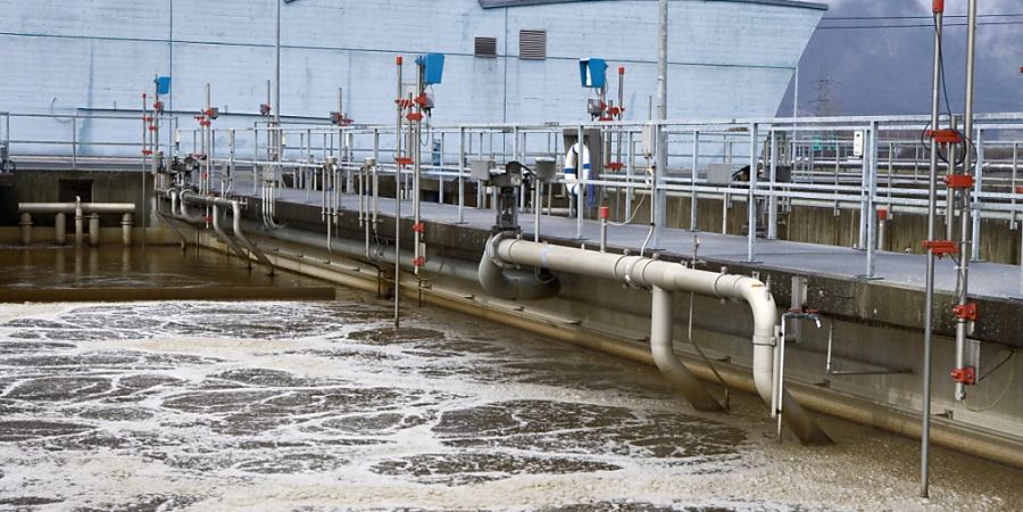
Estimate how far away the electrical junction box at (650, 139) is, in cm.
1306.2
